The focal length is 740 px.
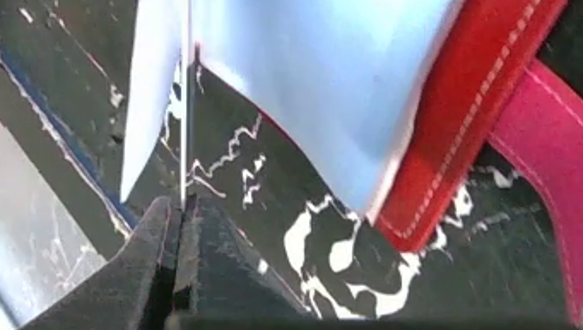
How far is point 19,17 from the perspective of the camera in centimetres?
33.9

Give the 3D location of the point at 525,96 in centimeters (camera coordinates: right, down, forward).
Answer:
(4.2, -1.3, 13.9)

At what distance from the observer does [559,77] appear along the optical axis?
13.6 cm

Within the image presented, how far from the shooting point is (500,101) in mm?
141

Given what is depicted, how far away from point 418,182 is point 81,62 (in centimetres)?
18.3

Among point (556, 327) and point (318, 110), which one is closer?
point (556, 327)

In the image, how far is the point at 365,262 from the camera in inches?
8.04

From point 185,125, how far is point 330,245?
0.224ft

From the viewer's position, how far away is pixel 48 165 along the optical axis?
384mm

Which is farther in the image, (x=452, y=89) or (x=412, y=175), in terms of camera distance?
(x=412, y=175)

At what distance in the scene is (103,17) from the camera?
0.26 metres

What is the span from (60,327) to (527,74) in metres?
0.09

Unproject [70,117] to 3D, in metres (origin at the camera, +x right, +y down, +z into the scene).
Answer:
(-0.103, -0.022, 0.337)

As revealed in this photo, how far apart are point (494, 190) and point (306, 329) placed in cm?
13.0

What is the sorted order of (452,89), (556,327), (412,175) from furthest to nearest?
(412,175), (452,89), (556,327)

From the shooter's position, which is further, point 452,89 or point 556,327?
point 452,89

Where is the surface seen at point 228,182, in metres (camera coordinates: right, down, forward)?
(-0.021, 0.005, 0.244)

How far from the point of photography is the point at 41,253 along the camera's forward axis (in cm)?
47.1

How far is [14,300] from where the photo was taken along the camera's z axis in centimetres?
61.6

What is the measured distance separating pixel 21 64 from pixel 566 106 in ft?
0.97

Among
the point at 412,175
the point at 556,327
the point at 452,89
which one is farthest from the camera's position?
the point at 412,175

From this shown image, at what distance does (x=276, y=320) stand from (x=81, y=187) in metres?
0.34

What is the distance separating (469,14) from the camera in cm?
13.7
